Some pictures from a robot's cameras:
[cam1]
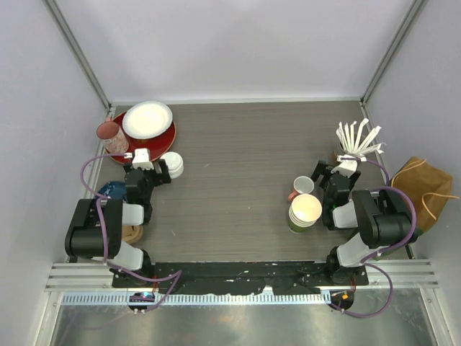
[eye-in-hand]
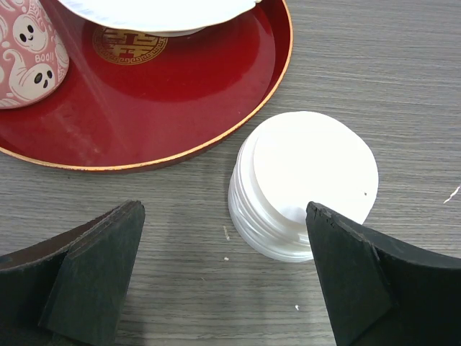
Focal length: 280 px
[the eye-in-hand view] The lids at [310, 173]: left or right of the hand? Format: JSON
{"value": "right"}

